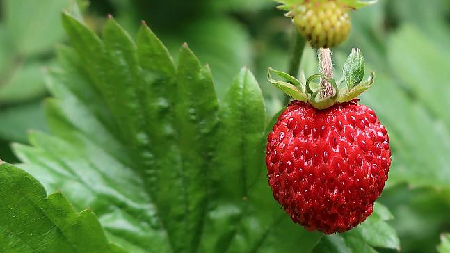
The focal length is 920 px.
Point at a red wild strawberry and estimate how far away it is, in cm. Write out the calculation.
Location: (327, 163)
Endpoints: (325, 233), (330, 106)
Apparent size = √((330 − 325)² + (233 − 106)²) = 127 px
Real size ≈ 1.5 cm
Distance from the camera = focal length × real size / apparent size = 920 × 1.5 / 127 = 10.9 cm
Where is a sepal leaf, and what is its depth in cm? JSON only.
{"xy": [354, 68], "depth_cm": 10.9}
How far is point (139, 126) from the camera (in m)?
0.13
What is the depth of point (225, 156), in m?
0.12
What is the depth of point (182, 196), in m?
0.13
